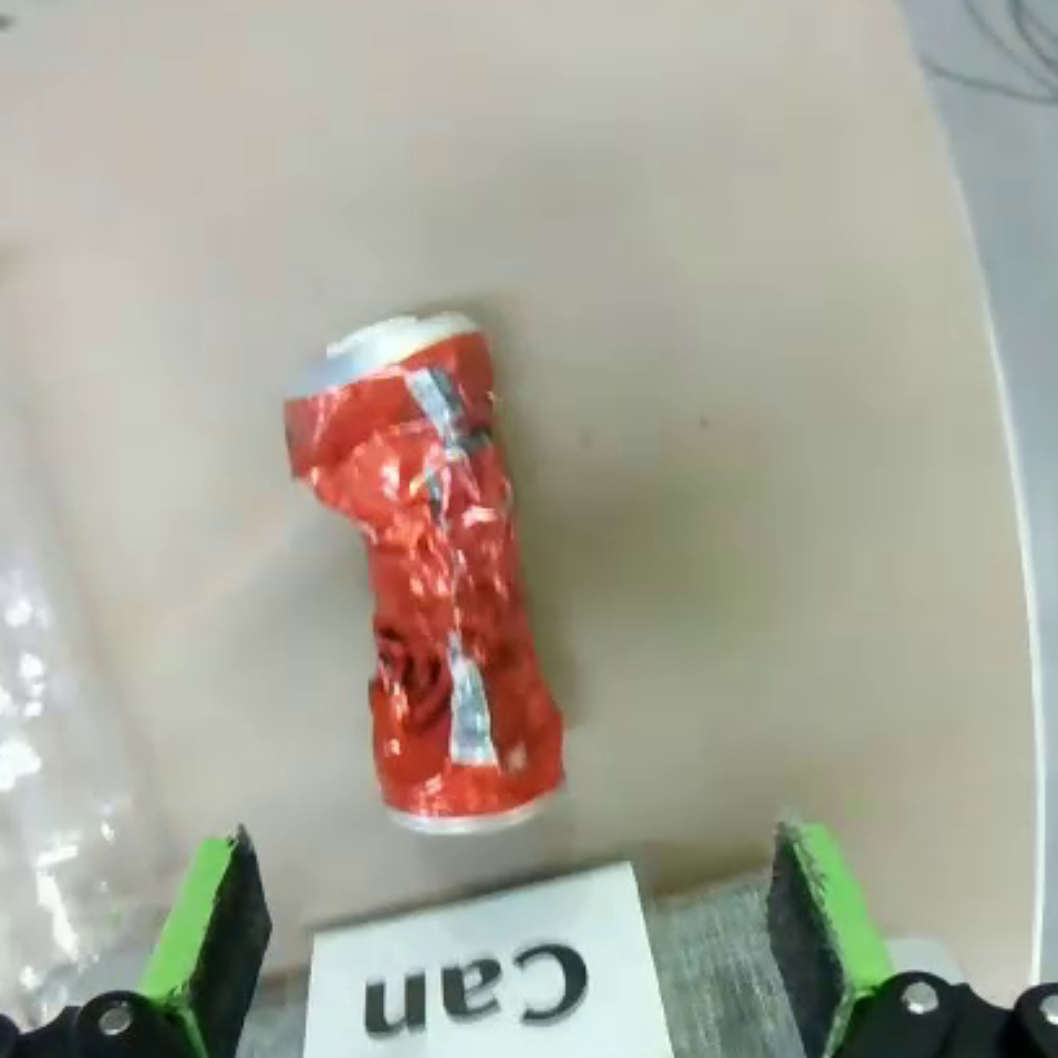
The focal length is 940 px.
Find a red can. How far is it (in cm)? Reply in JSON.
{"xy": [429, 605], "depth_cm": 23.1}
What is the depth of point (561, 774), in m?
0.251
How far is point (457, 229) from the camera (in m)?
0.245
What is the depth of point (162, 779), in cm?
29.1
